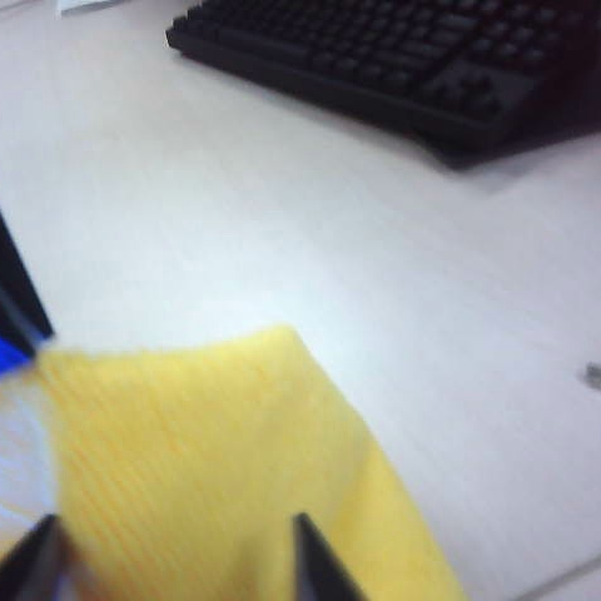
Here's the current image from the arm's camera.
Prompt: Check whether the black keyboard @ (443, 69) lies right of the TCP.
(A) No
(B) Yes
Response: (B)

Prompt: Tell me the along-axis distance from the gripper's tips to the black keyboard.
(A) 696mm
(B) 1292mm
(C) 375mm
(D) 202mm
Response: (C)

Prompt: Along the gripper frame's vertical axis, how far is the black keyboard from where the gripper points?
Response: up by 8mm

